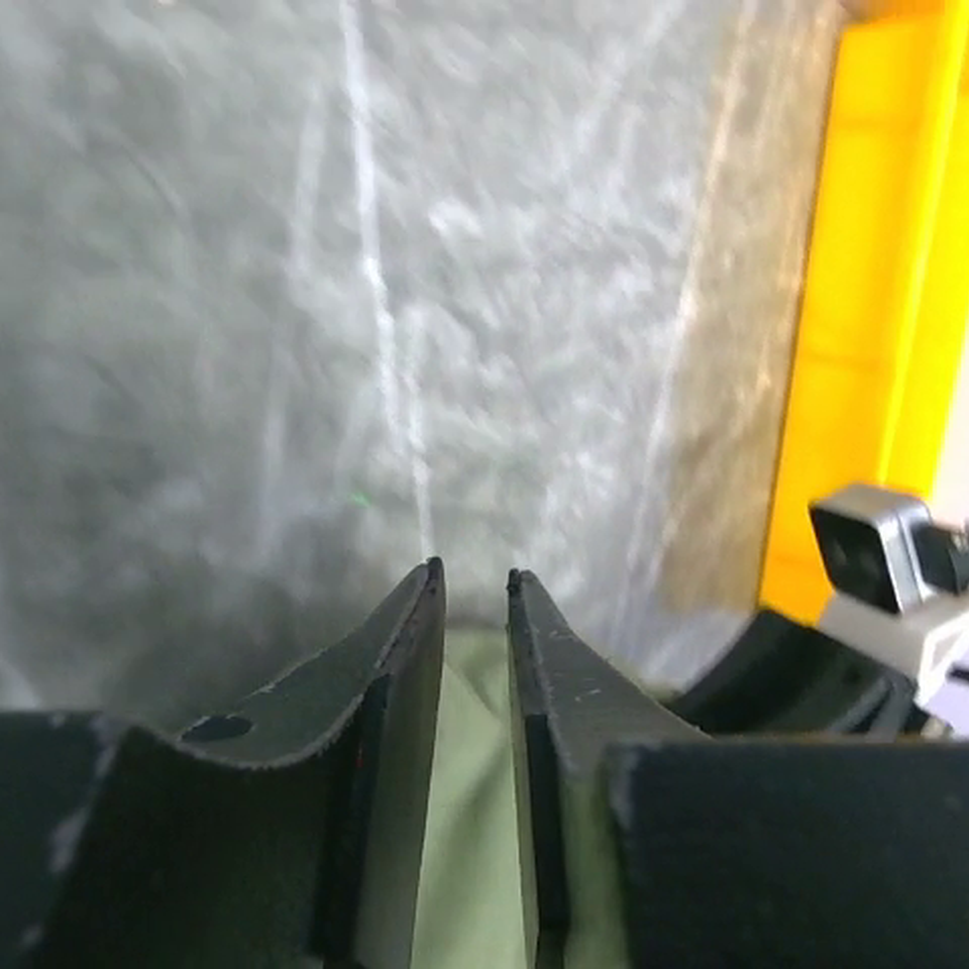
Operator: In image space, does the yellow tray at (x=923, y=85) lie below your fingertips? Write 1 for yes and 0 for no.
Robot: 0.
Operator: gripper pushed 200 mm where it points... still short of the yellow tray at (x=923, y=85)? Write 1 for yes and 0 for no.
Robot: 1
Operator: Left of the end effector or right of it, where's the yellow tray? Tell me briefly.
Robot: Should be right.
